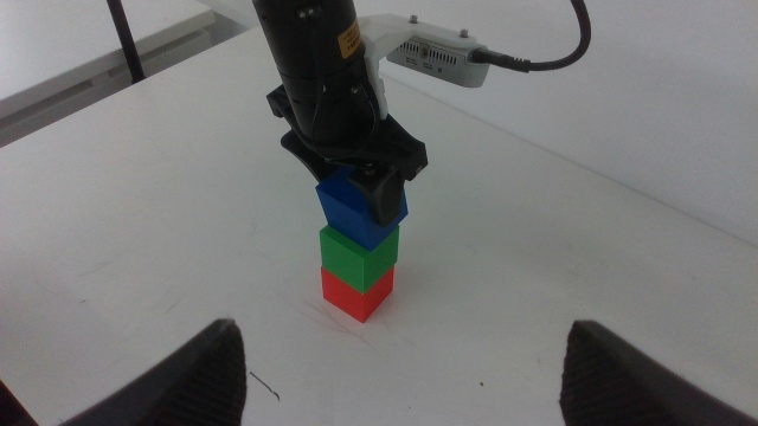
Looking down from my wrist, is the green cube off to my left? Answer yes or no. yes
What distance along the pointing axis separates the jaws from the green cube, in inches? 12.0
